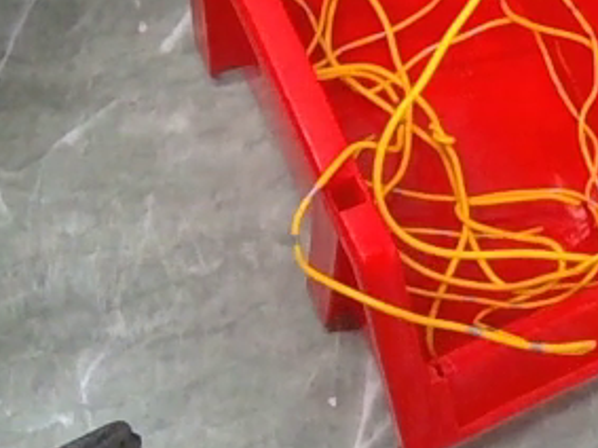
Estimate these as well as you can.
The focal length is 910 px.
- Who's closer to the camera, pixel (x=277, y=66) or pixel (x=136, y=366)?
- pixel (x=277, y=66)
- Can you tell me whether pixel (x=487, y=271) or pixel (x=121, y=434) is closer to the camera?
- pixel (x=121, y=434)
- Not the pixel distance, the real one: how far is pixel (x=256, y=159) from pixel (x=277, y=66)?
- about 8 centimeters
- Where along the depth axis is pixel (x=577, y=136), counting from the camera?
- about 30 centimeters
- Compute the depth of pixel (x=91, y=106) in camera coordinates.
- about 30 centimeters
- depth of pixel (x=256, y=159)
- about 30 centimeters
- How far is pixel (x=577, y=136) away from pixel (x=121, y=434)?
- about 20 centimeters
